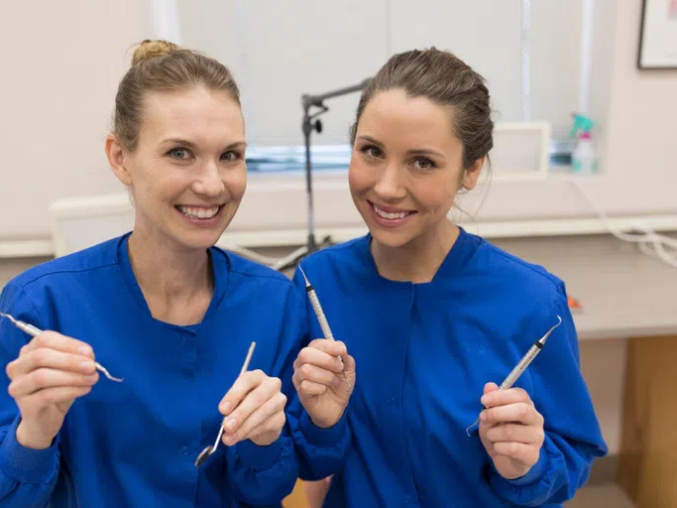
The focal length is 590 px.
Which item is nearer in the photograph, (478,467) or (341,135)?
(478,467)

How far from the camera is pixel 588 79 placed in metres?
2.20

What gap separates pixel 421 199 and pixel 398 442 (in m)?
0.44

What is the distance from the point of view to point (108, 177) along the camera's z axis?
79.4 inches

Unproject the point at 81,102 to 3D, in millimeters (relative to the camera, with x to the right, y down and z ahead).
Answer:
(-841, -496, 1943)

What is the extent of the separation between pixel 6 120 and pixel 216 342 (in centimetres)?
139

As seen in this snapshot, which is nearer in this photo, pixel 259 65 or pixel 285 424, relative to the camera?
pixel 285 424

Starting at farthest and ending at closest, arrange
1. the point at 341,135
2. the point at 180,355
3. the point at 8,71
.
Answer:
the point at 341,135
the point at 8,71
the point at 180,355

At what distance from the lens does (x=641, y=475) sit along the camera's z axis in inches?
83.7

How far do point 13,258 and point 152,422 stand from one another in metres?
1.35

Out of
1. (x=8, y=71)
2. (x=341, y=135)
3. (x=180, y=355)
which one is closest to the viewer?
(x=180, y=355)

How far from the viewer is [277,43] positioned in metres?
2.16

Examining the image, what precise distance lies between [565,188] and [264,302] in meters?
1.44

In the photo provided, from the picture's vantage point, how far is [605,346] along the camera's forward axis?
2.23 metres

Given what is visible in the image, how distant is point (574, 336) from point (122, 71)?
160 centimetres

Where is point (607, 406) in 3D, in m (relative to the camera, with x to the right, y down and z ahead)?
(1.05, 0.59, 2.28)

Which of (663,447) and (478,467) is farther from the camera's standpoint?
(663,447)

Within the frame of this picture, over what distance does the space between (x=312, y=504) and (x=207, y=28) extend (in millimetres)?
1639

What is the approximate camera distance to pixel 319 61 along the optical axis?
7.17 feet

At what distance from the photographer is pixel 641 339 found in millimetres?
2115

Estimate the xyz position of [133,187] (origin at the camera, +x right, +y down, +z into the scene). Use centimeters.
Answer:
(-34, -11, 99)

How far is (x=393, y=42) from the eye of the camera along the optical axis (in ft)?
7.13

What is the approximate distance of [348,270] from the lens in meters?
1.17
